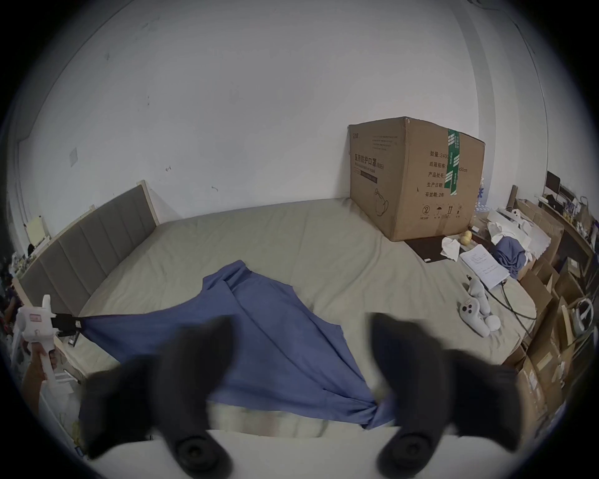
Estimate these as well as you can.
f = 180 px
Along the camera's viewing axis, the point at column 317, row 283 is 20.2in out.
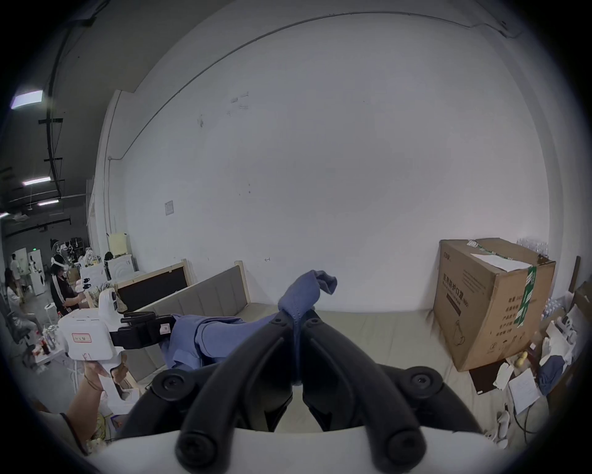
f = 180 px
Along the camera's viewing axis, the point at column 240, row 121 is 49.1in out.
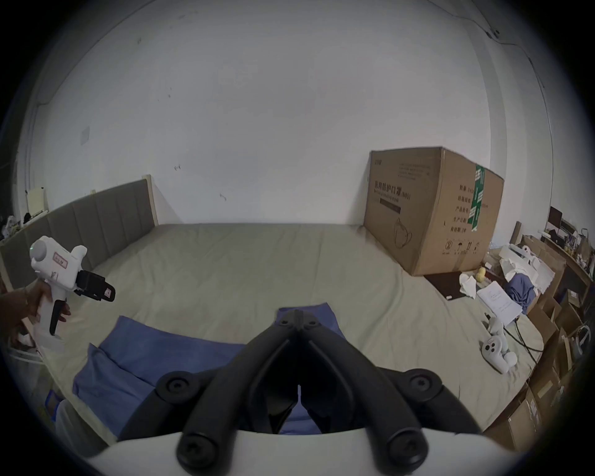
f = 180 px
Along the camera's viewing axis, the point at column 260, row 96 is 31.5in out.
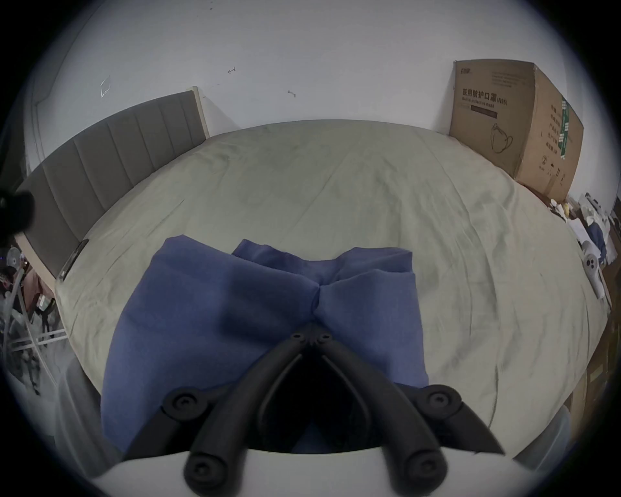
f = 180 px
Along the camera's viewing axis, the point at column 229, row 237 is 7.6in out.
